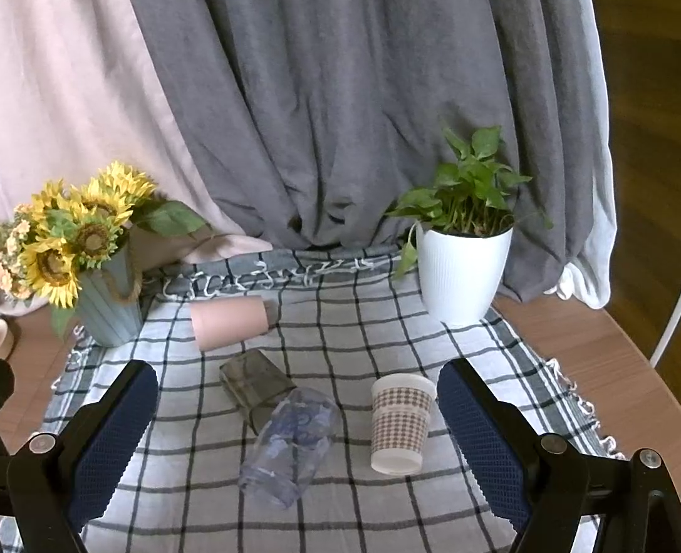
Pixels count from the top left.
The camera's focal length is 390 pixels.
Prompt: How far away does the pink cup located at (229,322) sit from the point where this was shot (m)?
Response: 0.53 meters

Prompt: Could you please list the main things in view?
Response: Cups, sunflowers in a pot, a green plant in a white pot, checked cloth, curtains, gripper fingers

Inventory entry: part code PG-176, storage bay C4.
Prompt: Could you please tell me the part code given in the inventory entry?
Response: PG-176

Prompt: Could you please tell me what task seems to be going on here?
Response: A gripper appears to be getting ready to pick up or tidy the cups lying on the cloth.

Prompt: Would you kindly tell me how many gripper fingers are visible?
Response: There are two gripper fingers visible.

